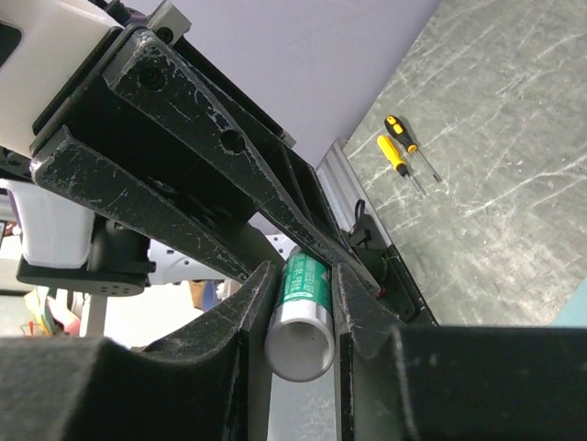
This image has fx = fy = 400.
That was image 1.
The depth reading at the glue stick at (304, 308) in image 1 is 11.1 cm.
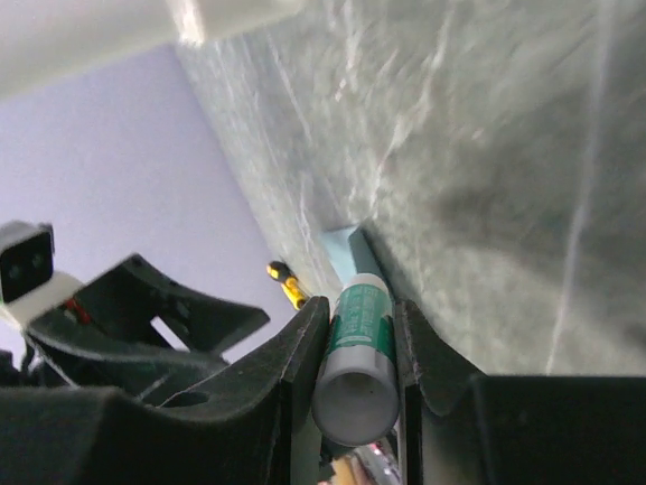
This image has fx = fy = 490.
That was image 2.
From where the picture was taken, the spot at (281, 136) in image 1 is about 18.9 cm away.
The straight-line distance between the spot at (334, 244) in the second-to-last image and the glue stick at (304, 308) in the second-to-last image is 5.7 cm.
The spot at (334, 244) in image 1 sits 16.4 cm from the camera.
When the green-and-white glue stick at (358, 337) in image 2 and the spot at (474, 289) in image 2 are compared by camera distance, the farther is the spot at (474, 289) in image 2.
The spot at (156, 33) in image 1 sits 14.2 cm from the camera.
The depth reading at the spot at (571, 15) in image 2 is 8.1 cm.
